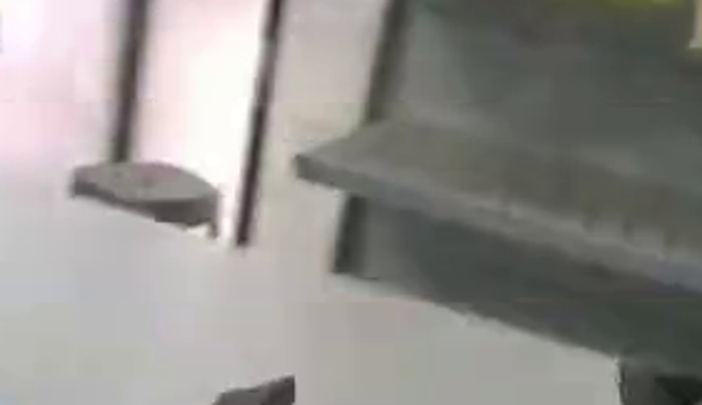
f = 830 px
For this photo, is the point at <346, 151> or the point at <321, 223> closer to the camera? point at <346, 151>
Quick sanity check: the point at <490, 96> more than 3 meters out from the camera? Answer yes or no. No.
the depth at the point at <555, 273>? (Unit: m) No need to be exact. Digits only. 1.4
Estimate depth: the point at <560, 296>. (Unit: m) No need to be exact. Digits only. 1.4
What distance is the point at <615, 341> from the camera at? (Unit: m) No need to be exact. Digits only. 1.4
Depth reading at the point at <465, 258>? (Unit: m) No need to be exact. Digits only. 1.5
